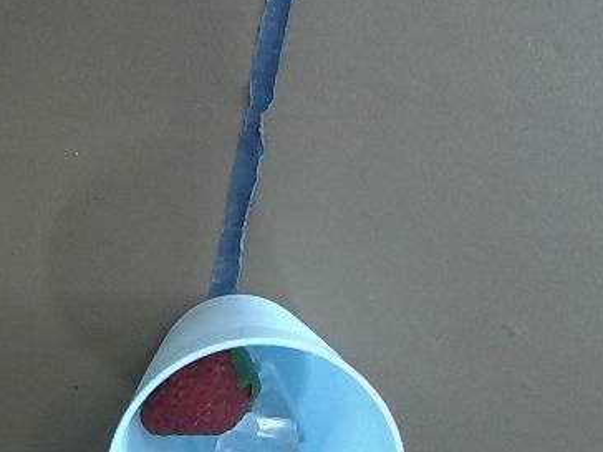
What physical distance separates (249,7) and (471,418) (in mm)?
171

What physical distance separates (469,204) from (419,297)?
0.038 metres

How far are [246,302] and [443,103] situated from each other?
0.099 m

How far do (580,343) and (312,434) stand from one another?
10.8 cm

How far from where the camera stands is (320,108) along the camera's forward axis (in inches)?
10.70

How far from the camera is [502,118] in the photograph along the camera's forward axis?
0.281 meters

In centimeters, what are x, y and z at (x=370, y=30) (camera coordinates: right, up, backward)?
(2.4, 6.8, -26.9)

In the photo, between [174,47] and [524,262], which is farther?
[524,262]

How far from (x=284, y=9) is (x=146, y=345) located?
12.9 cm

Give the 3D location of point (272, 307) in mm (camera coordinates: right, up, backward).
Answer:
(-10, -28, -271)

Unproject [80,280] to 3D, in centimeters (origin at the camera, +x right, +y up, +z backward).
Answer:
(-7.9, -2.0, -27.0)

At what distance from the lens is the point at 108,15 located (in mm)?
256

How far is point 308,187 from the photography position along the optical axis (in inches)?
10.87

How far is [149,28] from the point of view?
0.850ft

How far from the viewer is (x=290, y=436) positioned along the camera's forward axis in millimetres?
272

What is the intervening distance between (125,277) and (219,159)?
0.054 m

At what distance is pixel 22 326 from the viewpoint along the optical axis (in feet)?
0.887

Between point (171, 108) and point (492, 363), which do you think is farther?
point (492, 363)

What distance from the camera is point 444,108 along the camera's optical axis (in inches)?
10.93

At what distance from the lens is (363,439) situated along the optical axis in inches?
9.25
